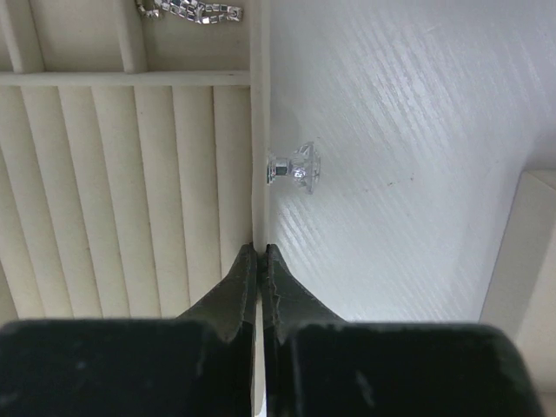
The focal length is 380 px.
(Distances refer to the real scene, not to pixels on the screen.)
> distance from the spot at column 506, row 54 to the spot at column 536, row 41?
0.010 m
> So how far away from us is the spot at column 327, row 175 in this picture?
0.167 m
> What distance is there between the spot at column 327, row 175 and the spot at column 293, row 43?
0.056 m
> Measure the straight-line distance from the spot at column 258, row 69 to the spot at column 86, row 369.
0.112 m
